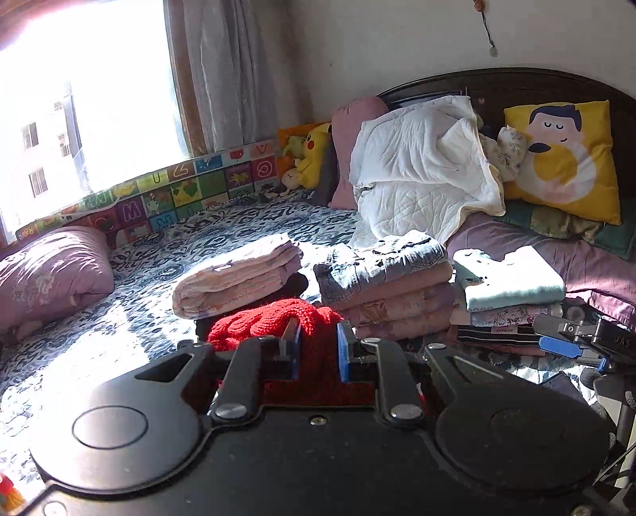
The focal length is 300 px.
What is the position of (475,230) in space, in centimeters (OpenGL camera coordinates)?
(40.9, 6.6, -70.0)

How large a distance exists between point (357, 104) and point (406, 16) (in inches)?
20.14

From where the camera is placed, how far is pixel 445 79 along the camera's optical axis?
0.963 meters

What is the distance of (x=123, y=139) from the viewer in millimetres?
1308

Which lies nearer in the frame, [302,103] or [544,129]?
[544,129]

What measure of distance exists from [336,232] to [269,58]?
4.382 feet

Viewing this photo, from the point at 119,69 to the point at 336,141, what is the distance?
1376 millimetres

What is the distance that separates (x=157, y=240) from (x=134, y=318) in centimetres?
82.2

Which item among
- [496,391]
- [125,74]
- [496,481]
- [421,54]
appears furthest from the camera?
[125,74]

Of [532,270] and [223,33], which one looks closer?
[532,270]

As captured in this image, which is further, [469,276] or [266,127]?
[266,127]

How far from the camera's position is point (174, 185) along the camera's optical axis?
4.956 feet

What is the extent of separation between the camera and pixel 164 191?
148.7 cm

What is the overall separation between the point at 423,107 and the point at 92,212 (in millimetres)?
1662

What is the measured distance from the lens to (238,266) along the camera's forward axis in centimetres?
47.5

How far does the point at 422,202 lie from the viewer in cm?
83.8

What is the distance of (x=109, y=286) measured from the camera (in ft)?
3.292

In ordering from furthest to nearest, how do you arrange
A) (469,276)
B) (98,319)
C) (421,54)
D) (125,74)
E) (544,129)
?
(125,74)
(421,54)
(98,319)
(544,129)
(469,276)

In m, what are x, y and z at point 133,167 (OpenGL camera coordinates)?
(-1.049, 0.500, -1.380)

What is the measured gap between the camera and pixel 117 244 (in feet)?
4.627

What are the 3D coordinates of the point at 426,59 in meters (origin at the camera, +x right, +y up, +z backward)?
(0.463, 0.850, -1.016)

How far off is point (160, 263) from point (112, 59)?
128.8cm

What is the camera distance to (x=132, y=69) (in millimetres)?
1222
